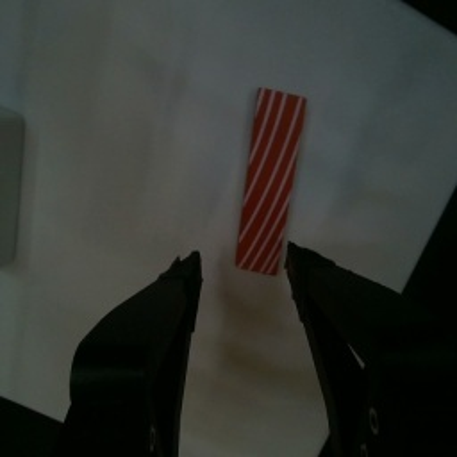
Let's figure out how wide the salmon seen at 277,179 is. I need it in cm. ~2.4 cm
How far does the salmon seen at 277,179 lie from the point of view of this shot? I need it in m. ~0.154 m
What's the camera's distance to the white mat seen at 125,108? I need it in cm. ~15.4 cm
